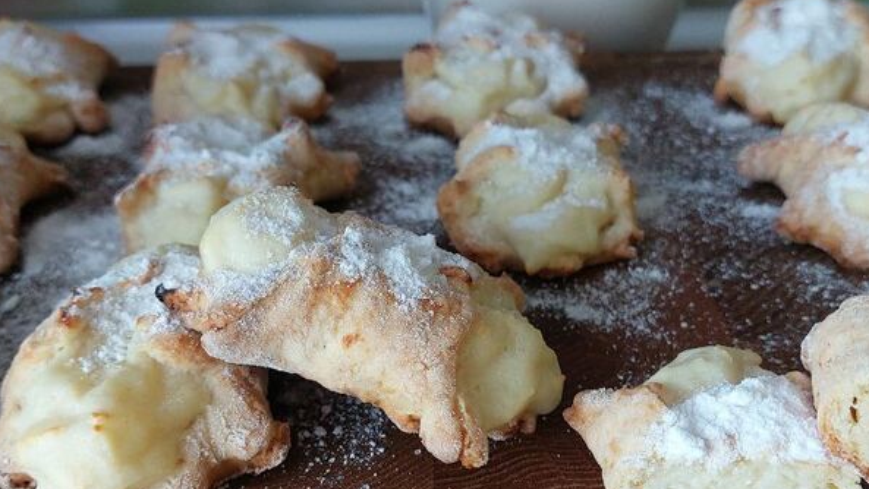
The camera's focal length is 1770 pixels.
farther from camera: the point at (522, 217) than the halved cookie near (718, 453)? Answer yes or no.
yes
Is the camera closer to the baked pastry near (371, 319) than to the point at (581, 183)? Answer yes or no.
yes
How much distance separates the camera from the point at (109, 480)?
40.1 cm
How far is the point at (81, 141) from me, looking through this camera?
57.1 cm
In three-dimensional space, how far apart are the baked pastry near (371, 319) and the halved cookie near (718, 453)?
8.4 cm
